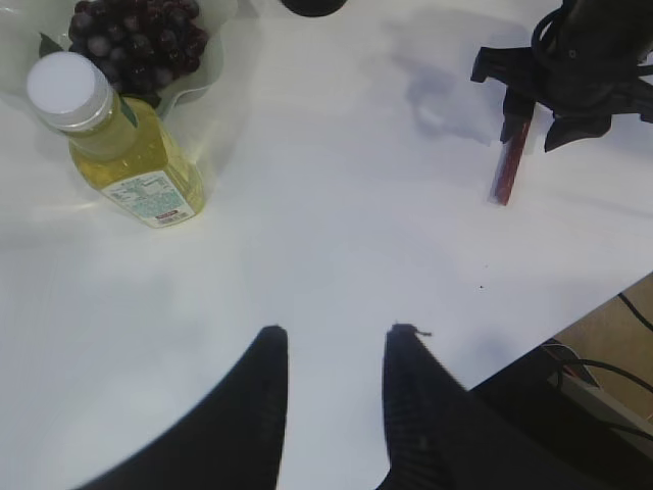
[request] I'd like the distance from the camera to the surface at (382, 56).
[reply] about 20.0 inches
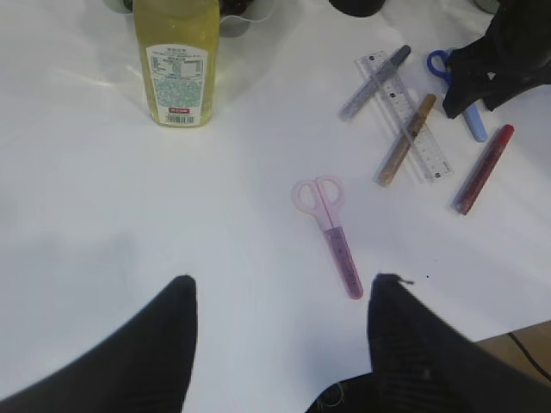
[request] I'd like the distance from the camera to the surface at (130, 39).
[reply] about 17.4 inches
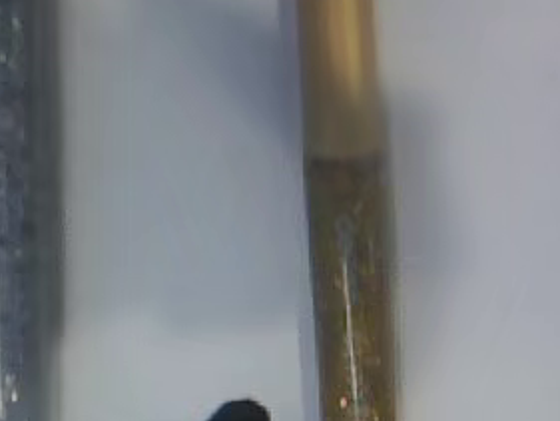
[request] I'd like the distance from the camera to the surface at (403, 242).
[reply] about 7.0 inches
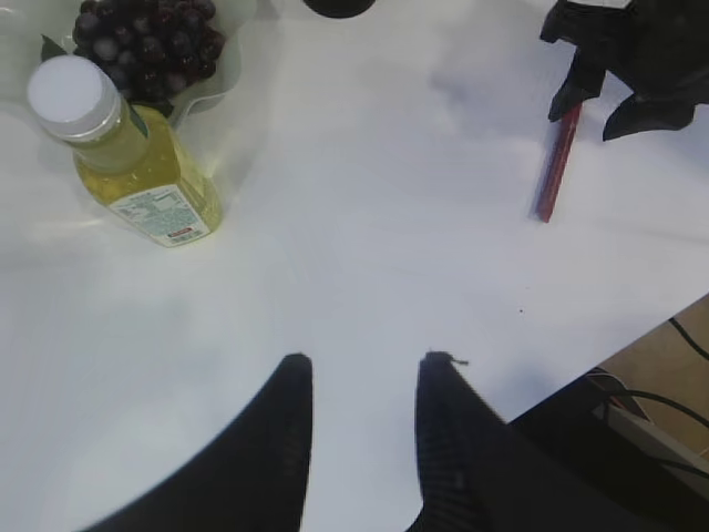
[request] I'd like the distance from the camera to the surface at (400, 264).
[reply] about 18.2 inches
